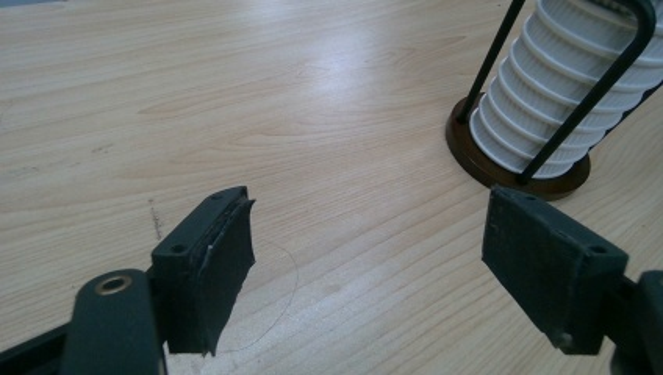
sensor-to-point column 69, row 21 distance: 0.302 metres
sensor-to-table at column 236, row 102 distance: 0.263 metres
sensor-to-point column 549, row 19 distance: 0.176 metres
